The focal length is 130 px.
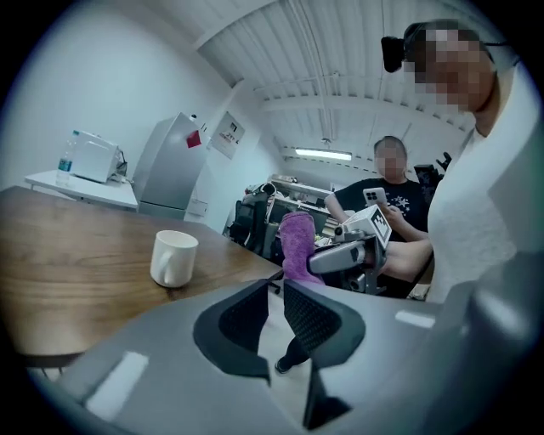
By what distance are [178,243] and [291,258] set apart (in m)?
0.24

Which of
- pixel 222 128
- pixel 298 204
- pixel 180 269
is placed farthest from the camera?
pixel 298 204

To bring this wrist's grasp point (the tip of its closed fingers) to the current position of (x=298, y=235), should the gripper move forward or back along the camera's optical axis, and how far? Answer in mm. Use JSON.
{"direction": "forward", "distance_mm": 60}

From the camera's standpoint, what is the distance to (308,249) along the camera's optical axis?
0.553ft

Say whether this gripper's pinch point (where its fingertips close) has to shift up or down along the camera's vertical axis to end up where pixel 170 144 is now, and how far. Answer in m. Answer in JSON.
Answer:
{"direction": "up", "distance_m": 0.702}

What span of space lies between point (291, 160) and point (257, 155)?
160.9 centimetres

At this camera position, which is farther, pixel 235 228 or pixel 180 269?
pixel 235 228

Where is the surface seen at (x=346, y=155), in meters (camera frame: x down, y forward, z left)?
(-1.171, 2.159, -1.385)

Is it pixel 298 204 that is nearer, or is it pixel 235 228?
pixel 235 228

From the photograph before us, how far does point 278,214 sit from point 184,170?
2.30m

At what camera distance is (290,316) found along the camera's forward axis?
0.09 m

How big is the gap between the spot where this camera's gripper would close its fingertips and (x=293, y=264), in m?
0.05

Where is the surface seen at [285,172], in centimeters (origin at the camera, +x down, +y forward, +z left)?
(-142.4, 398.1, -33.3)

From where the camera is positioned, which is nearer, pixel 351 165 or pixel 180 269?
pixel 180 269

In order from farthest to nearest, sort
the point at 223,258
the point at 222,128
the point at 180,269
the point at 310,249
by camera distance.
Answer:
the point at 222,128, the point at 223,258, the point at 180,269, the point at 310,249

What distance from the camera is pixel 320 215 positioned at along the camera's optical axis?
2.41 metres

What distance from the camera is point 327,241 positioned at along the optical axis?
74.31 inches

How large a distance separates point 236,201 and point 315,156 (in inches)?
100.77

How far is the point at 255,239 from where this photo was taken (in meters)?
1.41

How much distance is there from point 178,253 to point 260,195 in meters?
1.22

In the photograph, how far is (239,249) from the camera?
59.6 cm

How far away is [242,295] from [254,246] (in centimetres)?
135.3

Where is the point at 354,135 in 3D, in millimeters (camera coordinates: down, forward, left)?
(-1639, 2097, -1603)

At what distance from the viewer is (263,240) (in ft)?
4.51

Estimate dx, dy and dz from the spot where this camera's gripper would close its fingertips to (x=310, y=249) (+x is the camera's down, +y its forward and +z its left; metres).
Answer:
(-0.007, 0.060, -0.042)

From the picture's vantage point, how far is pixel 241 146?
2.11 metres

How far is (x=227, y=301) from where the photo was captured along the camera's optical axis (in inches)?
2.72
